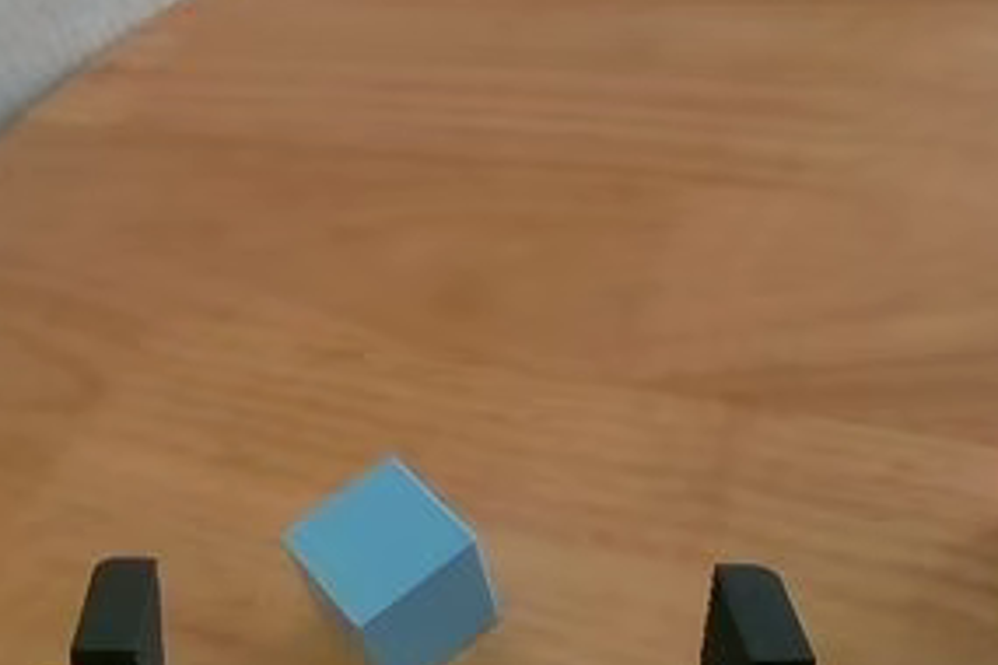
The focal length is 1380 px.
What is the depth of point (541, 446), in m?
0.33
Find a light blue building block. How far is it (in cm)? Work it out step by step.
Pixel: (390, 558)
Opposite edges: (341, 490), (456, 648)
Size in the image = √((456 − 341)² + (648 − 490)²) = 195 px
Physical size ≈ 4.1 cm
Distance = focal length × physical size ÷ size in the image = 1380 × 4.1 ÷ 195 = 29.0 cm
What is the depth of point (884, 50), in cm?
40.0
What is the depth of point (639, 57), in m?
0.43
